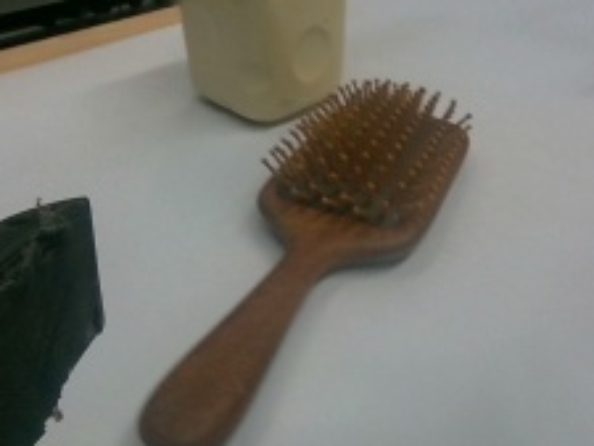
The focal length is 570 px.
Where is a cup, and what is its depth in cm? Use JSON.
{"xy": [262, 9], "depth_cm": 30.9}
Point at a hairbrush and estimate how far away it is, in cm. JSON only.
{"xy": [323, 228], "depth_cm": 25.0}
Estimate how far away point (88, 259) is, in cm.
8.1
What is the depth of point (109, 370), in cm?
21.0
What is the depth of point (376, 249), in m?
0.246
